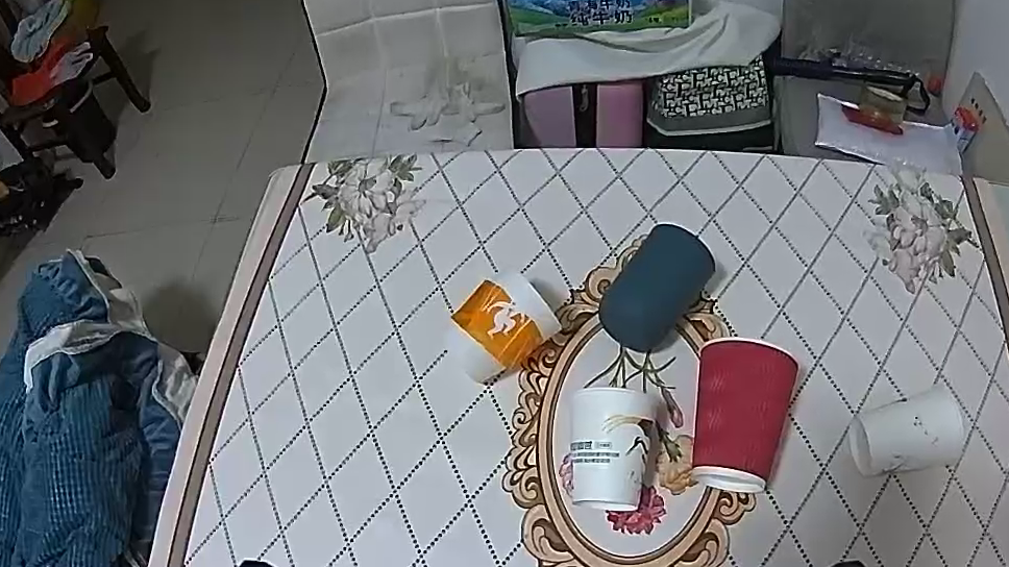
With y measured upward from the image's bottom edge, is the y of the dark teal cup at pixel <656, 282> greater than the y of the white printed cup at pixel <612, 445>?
yes
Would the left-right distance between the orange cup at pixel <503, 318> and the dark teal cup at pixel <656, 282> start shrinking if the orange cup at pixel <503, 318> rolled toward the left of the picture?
no
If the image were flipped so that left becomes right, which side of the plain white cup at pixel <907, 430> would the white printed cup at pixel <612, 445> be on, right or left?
right
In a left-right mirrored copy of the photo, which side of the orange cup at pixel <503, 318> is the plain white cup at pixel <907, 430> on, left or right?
left
